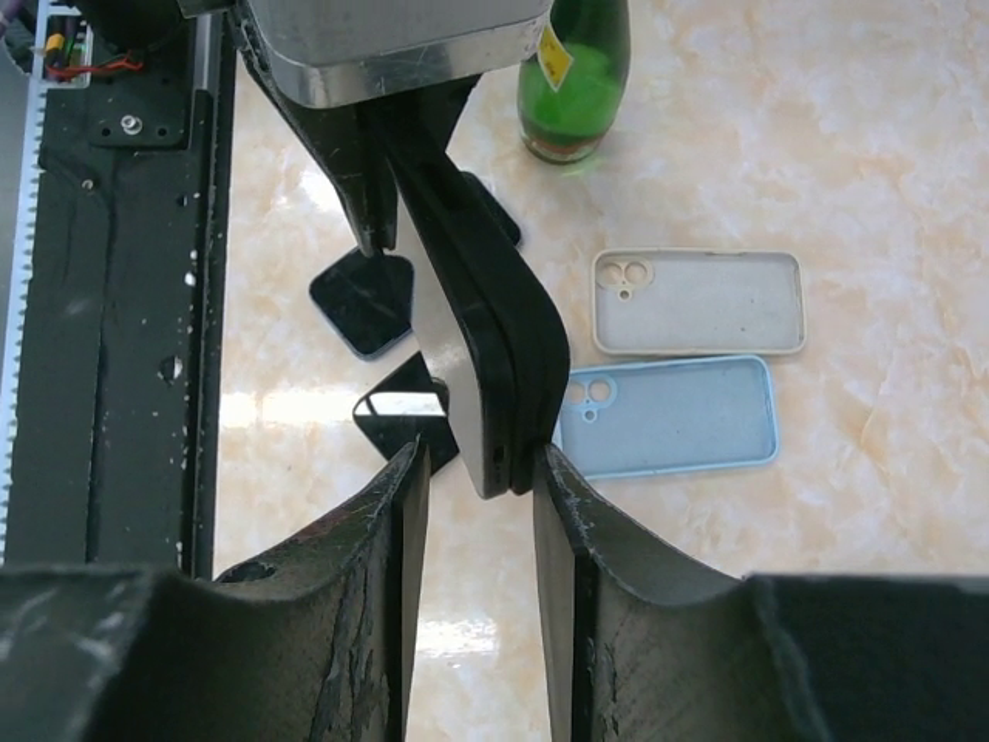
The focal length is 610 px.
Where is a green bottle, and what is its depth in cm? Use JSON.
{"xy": [575, 76], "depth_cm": 34.3}
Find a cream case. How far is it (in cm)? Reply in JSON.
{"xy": [705, 302], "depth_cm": 43.1}
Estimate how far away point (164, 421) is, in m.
0.41
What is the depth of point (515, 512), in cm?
41.2
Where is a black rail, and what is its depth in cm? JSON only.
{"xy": [110, 340], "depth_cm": 41.9}
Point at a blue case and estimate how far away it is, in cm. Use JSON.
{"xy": [671, 416], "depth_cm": 41.9}
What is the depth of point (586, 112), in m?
0.38
